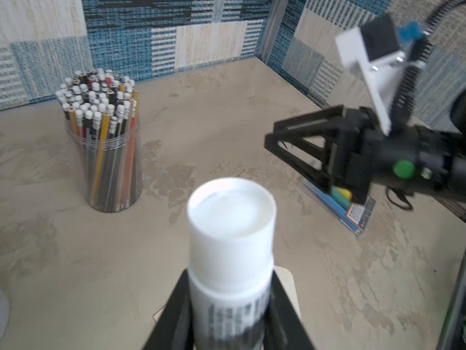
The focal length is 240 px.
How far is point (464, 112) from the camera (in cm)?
18.7
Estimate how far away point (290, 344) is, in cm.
6.1
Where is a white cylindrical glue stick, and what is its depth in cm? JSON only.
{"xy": [234, 231], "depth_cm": 5.9}
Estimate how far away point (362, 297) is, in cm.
37.9
